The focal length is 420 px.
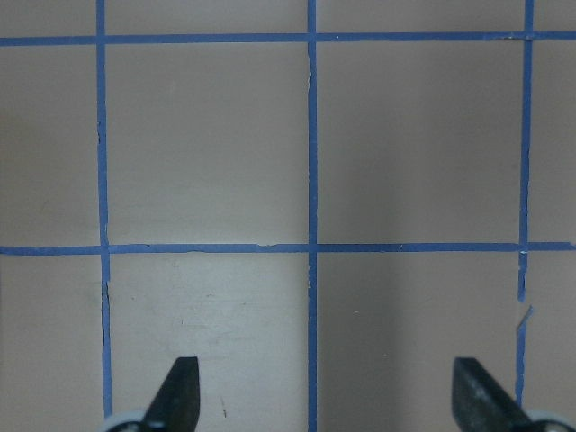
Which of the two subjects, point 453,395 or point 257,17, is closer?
point 453,395

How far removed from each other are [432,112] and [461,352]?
275mm

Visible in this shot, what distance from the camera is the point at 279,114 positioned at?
464mm

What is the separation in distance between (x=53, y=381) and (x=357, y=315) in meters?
0.357

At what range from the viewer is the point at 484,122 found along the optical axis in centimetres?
46.4

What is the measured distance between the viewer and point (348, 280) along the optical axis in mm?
472

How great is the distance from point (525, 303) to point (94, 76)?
549mm

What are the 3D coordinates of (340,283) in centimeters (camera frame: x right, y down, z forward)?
(5.5, 7.8, 47.2)

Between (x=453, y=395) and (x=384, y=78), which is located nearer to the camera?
(x=453, y=395)

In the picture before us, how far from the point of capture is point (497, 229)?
0.470 meters

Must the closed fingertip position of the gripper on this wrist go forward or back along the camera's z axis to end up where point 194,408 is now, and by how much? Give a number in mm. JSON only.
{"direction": "back", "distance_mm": 19}

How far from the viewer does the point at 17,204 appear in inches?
18.41

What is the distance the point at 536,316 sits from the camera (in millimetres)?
475

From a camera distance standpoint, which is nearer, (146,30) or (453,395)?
(453,395)

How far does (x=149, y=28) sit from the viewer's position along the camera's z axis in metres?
0.459

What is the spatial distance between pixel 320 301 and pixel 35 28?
0.441 meters

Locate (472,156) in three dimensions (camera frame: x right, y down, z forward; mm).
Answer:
(202, -66, 466)

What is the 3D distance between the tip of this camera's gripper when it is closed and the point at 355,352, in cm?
33.6

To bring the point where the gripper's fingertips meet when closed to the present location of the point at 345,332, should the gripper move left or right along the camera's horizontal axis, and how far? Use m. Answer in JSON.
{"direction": "right", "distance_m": 0.049}

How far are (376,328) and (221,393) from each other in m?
0.193

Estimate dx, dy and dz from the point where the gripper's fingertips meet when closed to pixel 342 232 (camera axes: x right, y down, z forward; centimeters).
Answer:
(4.5, -3.9, 30.9)

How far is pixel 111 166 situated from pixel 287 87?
216 millimetres

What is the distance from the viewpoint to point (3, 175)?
46.6cm

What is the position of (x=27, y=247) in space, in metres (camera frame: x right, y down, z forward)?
(-0.299, 0.037, 0.470)

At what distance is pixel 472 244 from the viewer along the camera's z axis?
0.471m
